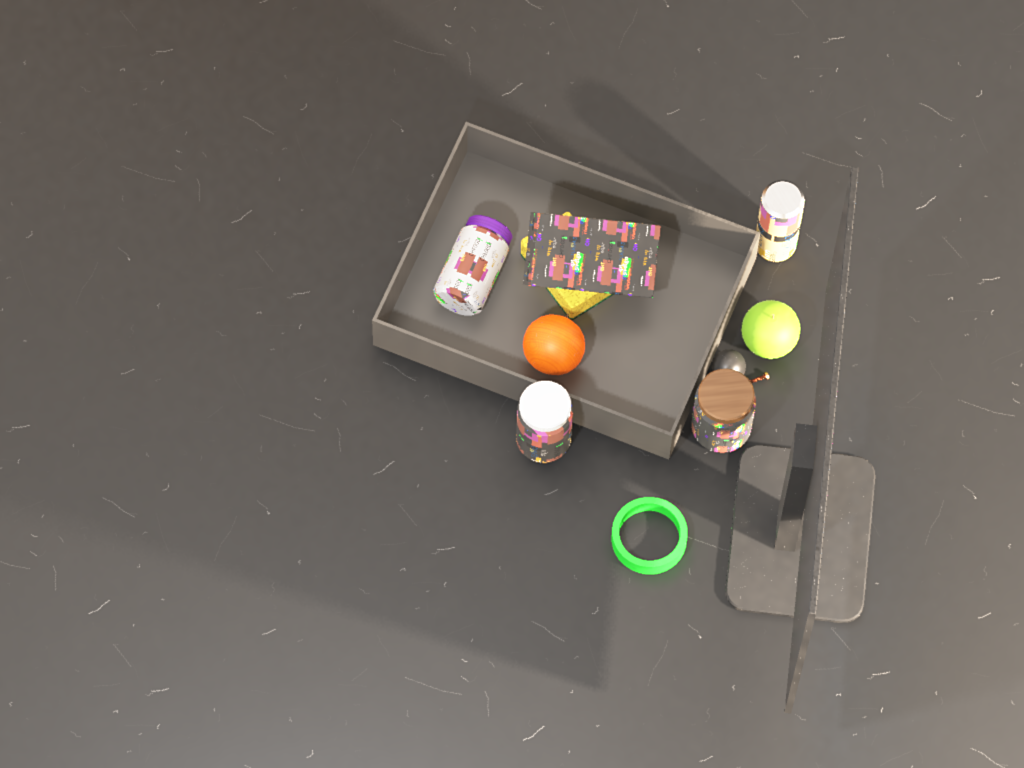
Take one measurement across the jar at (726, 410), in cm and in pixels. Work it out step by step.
True size ≈ 7.2 cm
Edges: (694, 406), (753, 414)
Size in the image = √((753 − 694)² + (414 − 406)²) = 60 px
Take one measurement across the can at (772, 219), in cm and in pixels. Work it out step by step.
True size ≈ 5.2 cm
Edges: (758, 217), (799, 224)
Size in the image = √((799 − 758)² + (224 − 217)²) = 42 px
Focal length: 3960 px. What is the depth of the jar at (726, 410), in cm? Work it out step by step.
Depth = focal length × true size / size in the image = 3960 × 7.2 / 60 = 475.2 cm
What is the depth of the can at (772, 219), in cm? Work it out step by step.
Depth = focal length × true size / size in the image = 3960 × 5.2 / 42 = 490.3 cm
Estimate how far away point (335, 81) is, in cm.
512.0
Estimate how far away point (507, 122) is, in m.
5.100
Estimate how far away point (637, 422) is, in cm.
485.5
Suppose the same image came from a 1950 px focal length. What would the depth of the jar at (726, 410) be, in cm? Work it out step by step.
Depth = focal length × true size / size in the image = 1950 × 7.2 / 60 = 234.0 cm
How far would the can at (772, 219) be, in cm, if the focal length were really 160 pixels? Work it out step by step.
Depth = focal length × true size / size in the image = 160 × 5.2 / 42 = 19.8 cm
